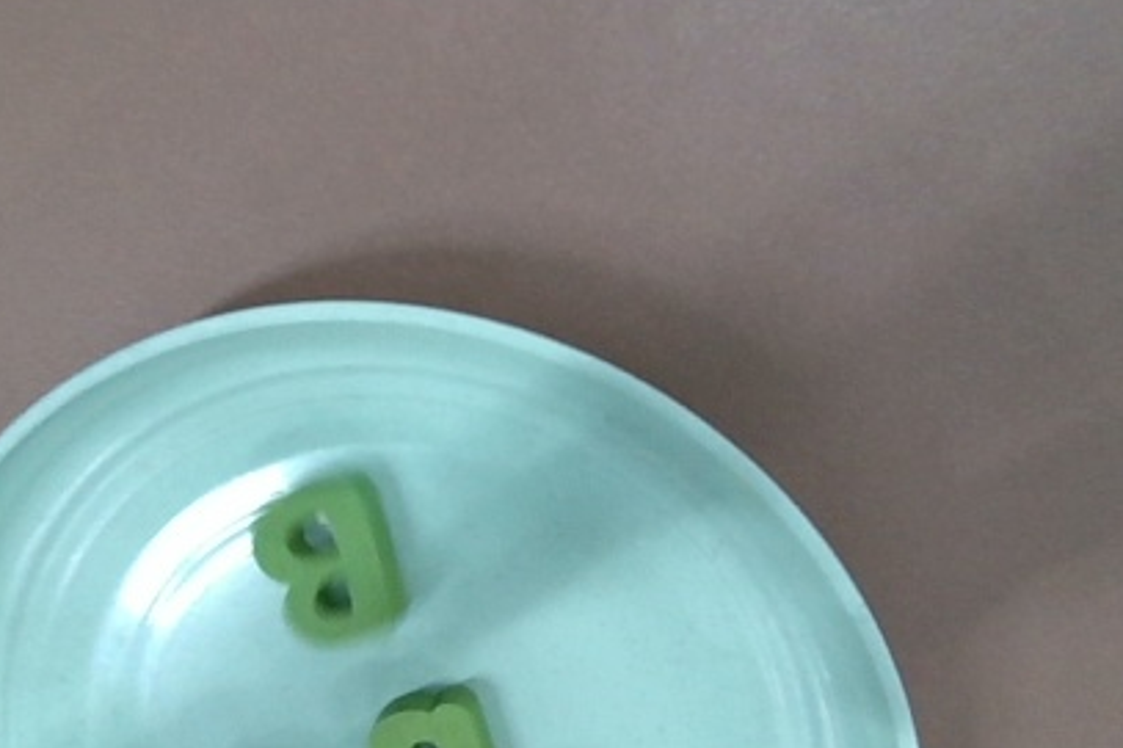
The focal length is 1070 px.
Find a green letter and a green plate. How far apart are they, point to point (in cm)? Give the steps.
Green letter: pixel (324, 545), depth ≈ 20.8 cm
Green plate: pixel (669, 650), depth ≈ 20.3 cm
Offset in the image plane ≈ 6.9 cm
Depth offset = 20.8 - 20.3 = 0.5 cm
Total distance = sqrt(offset in the image plane^2 + depth offset^2) = sqrt(6.9^2 + 0.5^2) = 6.9 cm
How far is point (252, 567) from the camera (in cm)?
21.3
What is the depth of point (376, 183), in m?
0.197
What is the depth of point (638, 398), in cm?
17.1
